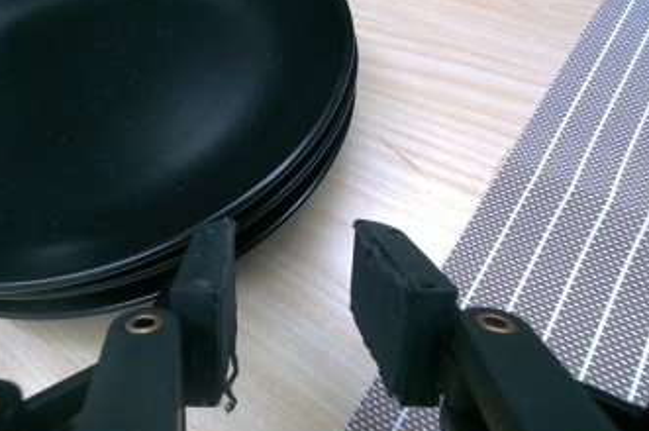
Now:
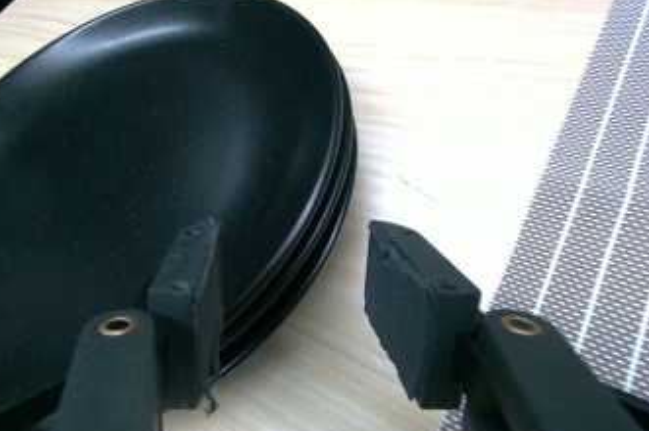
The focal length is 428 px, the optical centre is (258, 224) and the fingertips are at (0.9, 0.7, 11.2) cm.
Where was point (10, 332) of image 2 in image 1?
out of view
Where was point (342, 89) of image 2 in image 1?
[353, 51]
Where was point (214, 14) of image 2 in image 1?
out of view
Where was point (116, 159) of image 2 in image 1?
[109, 72]
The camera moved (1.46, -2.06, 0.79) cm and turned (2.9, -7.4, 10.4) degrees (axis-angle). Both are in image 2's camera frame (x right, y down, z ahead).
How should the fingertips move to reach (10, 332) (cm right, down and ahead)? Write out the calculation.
Same point in image 1: out of view, so can't triangulate
Estimated depth: about 18.2 cm
Right of the camera = (x - centre x) * depth / focal length = (10 - 258) * 18.2 / 428 = -10.5 cm
Down from the camera = (y - centre y) * depth / focal length = (332 - 224) * 18.2 / 428 = 4.6 cm
Offset = (right, down, depth) - fingertips = (-10.5, 4.6, 18.2) - (0.9, 0.7, 11.2) = (-11.4, 3.9, 7.0) cm
Between the fingers? no
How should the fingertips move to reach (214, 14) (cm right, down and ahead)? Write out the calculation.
Same point in image 1: out of view, so can't triangulate
Estimated depth: about 21.7 cm
Right of the camera: about -2.2 cm
Down from the camera: about -10.8 cm
Offset = (right, down, depth) - fingertips = (-2.2, -10.8, 21.7) - (0.9, 0.7, 11.2) = (-3.1, -11.5, 10.5) cm
Between the fingers? no
